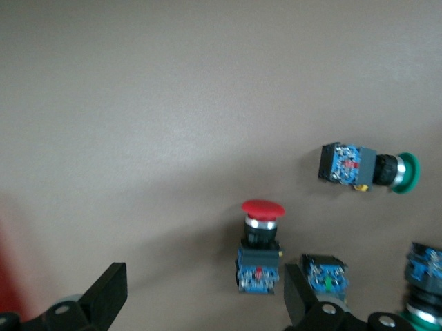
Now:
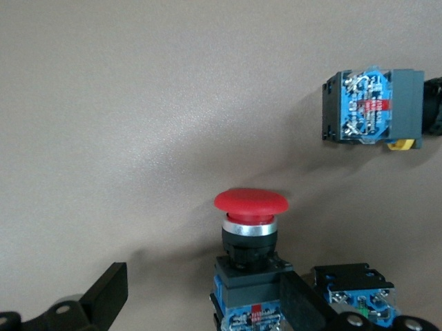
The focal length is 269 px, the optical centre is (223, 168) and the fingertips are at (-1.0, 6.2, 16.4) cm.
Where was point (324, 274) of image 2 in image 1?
[307, 257]
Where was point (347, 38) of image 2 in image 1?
[339, 121]
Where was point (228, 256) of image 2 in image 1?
[246, 238]
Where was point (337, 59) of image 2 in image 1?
[332, 132]
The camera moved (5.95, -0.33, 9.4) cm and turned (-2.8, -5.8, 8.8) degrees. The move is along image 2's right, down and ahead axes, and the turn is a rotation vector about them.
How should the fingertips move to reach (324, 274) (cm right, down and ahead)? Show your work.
Match in image 1: (307, 257)
Lens distortion: small
With the camera's turn undone = (307, 257) rotated by (2.8, 5.8, -8.8) degrees = (349, 230)
Shift in y = 230 - 274 = -44 px
Pixels from centre = 230 - 168 = 62 px
Depth = (focal length · move down - pixels from centre · move ahead) / shift = (269 · (-0.33) - 62 · 9.4) / (-44) = (-88.77 - 582.8) / (-44) = -671.57 / (-44) = 15.3 cm
Right of the camera = (x - centre x) · depth / focal length = (324 - 223) · 15.3 / 269 = 5.7 cm
Down from the camera = (y - centre y) · depth / focal length = (274 - 168) · 15.3 / 269 = 6.0 cm
From the fingertips = (right, down, depth) - fingertips = (5.7, 6.0, 15.3) - (-1.0, 6.2, 16.4) = (6.7, -0.2, -1.1) cm
Is that point where the fingertips would close? no
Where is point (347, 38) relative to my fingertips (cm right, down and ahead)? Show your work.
Match in image 1: (339, 121)
Lens distortion: small
With the camera's turn undone = (339, 121) rotated by (2.8, 5.8, -8.8) degrees = (364, 84)
Shift in y = 84 - 38 = 46 px
Pixels from centre = 84 - 168 = -84 px
Depth = (focal length · move down - pixels from centre · move ahead) / shift = (269 · (-0.33) - (-84) · 9.4) / 46 = (-88.77 - (-789.6)) / 46 = 700.83 / 46 = 15.2 cm
Right of the camera = (x - centre x) · depth / focal length = (347 - 223) · 15.2 / 269 = 7.0 cm
Down from the camera = (y - centre y) · depth / focal length = (38 - 168) · 15.2 / 269 = -7.3 cm
From the fingertips = (right, down, depth) - fingertips = (7.0, -7.3, 15.2) - (-1.0, 6.2, 16.4) = (8.0, -13.5, -1.2) cm
Is that point where the fingertips would close? no
